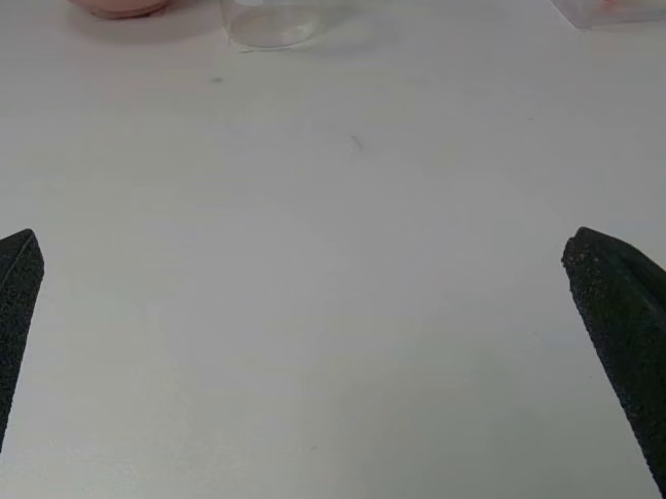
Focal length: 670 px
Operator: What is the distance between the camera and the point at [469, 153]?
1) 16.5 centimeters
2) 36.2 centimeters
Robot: 2
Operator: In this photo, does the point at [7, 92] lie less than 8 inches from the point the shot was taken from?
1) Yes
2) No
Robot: 2
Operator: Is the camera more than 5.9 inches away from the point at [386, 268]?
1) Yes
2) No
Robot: 1
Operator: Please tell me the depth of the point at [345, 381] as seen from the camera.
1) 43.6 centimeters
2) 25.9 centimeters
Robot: 2
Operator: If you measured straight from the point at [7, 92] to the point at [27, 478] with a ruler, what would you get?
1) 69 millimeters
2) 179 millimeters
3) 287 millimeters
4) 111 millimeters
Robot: 3
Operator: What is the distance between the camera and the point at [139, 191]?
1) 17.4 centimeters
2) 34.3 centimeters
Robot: 2
